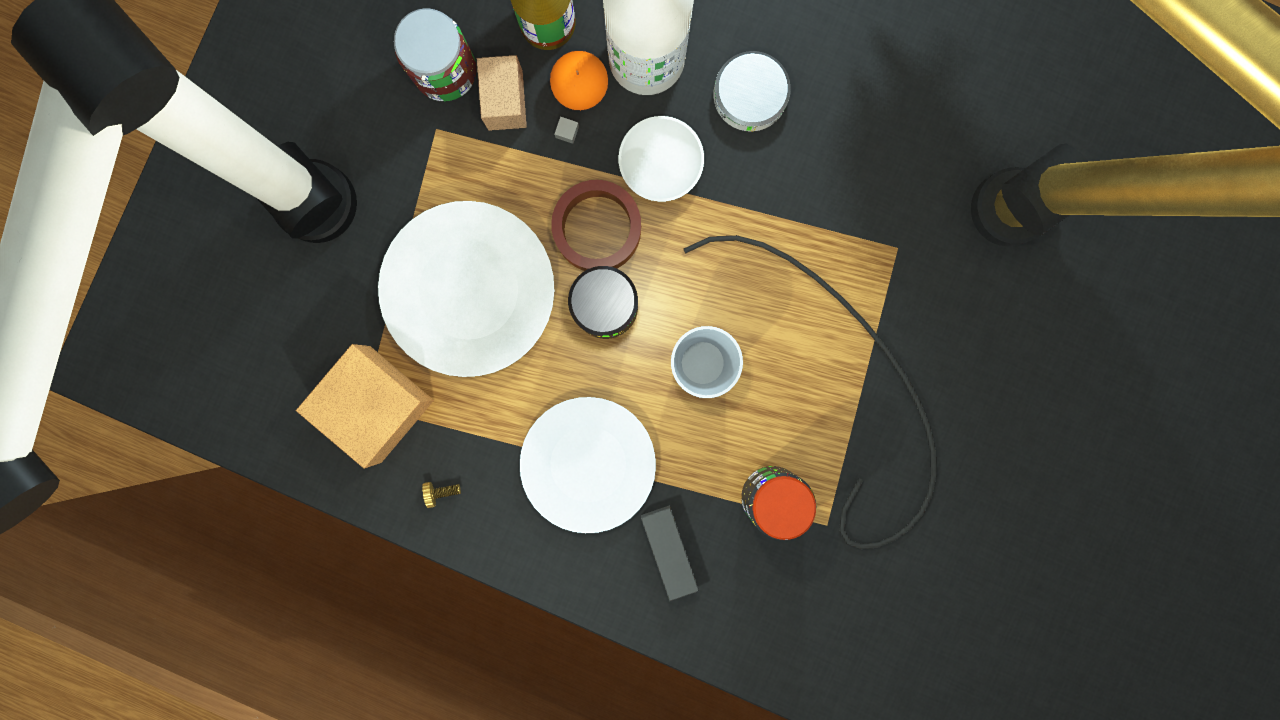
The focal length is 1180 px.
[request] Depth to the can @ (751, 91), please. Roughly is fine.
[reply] ~4 ft
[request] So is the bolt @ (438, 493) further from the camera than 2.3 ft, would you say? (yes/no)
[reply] Yes
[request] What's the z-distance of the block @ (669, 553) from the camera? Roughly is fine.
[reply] ~4 ft
